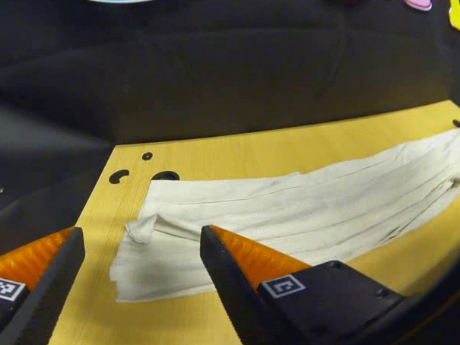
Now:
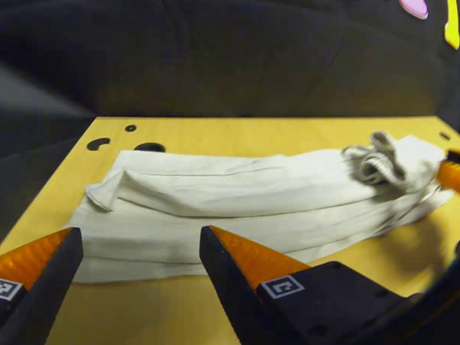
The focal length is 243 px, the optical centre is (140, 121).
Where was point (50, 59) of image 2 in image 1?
[62, 104]
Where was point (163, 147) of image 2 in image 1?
[178, 174]
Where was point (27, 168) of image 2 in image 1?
[61, 197]
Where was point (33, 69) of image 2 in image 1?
[49, 113]
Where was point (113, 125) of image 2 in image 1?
[131, 154]
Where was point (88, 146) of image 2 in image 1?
[110, 179]
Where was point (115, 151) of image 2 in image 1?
[139, 183]
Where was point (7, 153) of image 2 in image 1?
[41, 188]
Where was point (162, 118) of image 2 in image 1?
[175, 141]
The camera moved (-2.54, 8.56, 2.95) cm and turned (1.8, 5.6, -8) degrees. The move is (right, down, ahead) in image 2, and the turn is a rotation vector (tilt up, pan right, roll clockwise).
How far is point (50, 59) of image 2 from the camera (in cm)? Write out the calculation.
Same point in image 1: (62, 104)
Lens distortion: too large to triangulate
Estimated depth ≈ 43.1 cm
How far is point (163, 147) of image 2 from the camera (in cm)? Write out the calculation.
Same point in image 1: (178, 174)
Lens distortion: too large to triangulate
Estimated depth ≈ 42.9 cm
